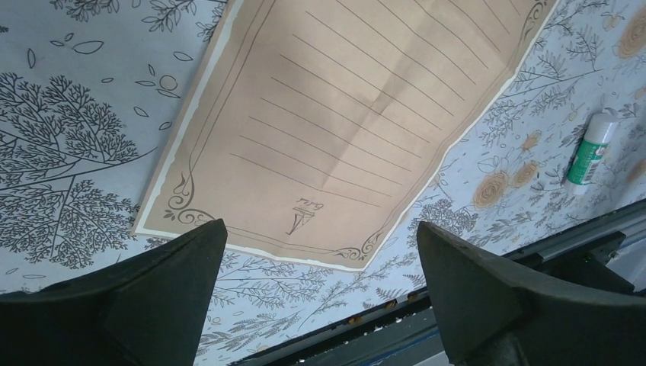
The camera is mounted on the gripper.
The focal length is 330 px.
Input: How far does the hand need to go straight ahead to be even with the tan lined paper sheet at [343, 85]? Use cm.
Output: 8.4 centimeters
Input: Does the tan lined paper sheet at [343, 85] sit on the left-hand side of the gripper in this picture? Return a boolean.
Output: false
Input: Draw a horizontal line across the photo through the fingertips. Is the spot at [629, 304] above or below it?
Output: below
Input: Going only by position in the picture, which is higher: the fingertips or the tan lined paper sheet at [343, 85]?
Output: the tan lined paper sheet at [343, 85]
